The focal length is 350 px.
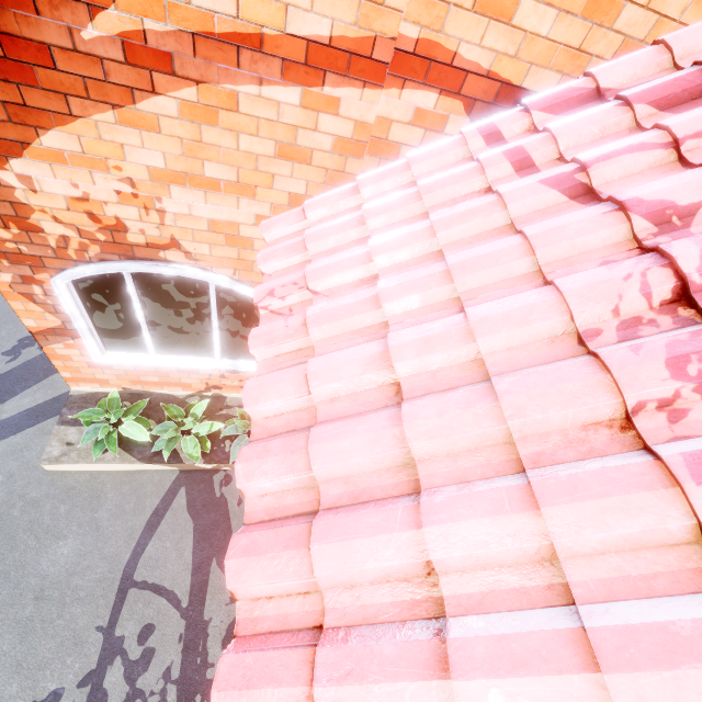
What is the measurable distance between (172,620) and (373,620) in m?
3.82

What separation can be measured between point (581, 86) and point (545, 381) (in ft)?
6.64

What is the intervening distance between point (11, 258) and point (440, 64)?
12.0ft

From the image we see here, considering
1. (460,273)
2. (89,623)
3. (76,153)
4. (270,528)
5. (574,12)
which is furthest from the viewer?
(89,623)

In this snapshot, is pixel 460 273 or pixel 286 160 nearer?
pixel 460 273

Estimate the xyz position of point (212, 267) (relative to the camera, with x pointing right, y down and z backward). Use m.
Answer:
(-1.28, -0.78, -3.25)

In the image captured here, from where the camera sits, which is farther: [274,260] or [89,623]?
[89,623]

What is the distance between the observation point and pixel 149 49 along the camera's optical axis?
1.99 metres

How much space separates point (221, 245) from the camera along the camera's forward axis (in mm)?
3068

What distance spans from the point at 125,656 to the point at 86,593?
0.76 m

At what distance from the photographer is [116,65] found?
6.66 feet

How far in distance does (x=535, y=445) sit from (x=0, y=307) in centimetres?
737

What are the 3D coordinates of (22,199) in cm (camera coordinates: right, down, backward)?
(-243, -112, -260)

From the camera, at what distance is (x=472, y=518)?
1.17 meters

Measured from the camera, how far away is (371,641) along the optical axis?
113cm

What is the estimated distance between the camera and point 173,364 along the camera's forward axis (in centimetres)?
436

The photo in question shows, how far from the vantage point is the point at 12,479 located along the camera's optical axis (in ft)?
13.6

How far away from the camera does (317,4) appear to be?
6.24ft

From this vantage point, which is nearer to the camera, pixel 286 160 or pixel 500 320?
pixel 500 320

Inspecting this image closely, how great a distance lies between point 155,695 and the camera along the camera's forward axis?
3.43 m

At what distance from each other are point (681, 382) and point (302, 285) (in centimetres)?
182

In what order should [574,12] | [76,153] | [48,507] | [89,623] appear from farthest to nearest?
[48,507]
[89,623]
[76,153]
[574,12]

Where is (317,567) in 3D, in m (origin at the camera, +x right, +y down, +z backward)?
(-0.12, 0.79, -1.28)
